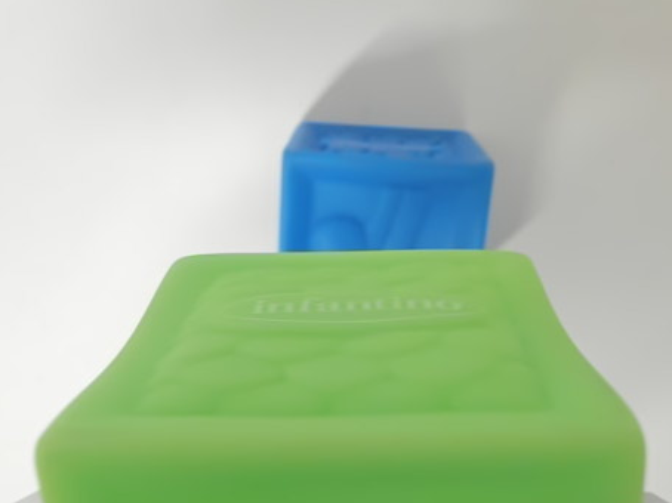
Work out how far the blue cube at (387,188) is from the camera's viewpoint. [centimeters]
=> About 19.1 centimeters.
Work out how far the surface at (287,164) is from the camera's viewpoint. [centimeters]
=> About 18.9 centimeters.
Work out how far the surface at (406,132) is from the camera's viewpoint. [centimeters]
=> About 23.0 centimeters.
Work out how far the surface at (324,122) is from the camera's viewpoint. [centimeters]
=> About 23.6 centimeters.
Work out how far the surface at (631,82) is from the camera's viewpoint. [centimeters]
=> About 22.9 centimeters.
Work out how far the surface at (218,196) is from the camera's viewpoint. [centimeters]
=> About 24.5 centimeters.
